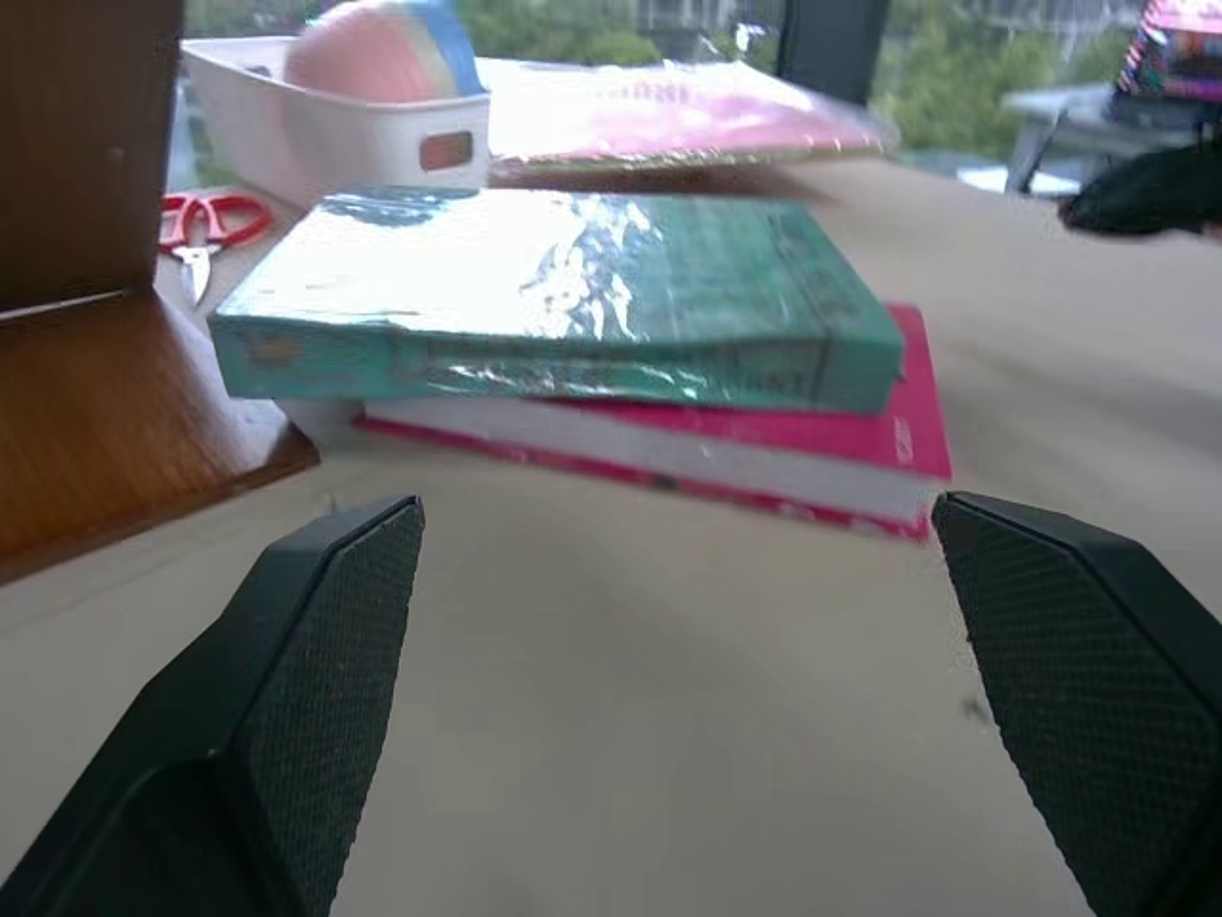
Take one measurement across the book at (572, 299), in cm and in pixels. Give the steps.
Physical size ≈ 23.1 cm
Edges: (232, 291), (881, 307)
Apparent size = sqrt((881 - 232)^2 + (307 - 291)^2) = 649 px
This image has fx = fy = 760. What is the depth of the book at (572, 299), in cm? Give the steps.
Distance = focal length * physical size / apparent size = 760 * 23.1 / 649 = 27.1 cm
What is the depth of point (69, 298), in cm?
34.8
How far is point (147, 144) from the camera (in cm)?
28.0
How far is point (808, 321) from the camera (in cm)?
26.2
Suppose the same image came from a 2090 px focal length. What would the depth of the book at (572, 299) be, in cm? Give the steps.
Distance = focal length * physical size / apparent size = 2090 * 23.1 / 649 = 74.4 cm
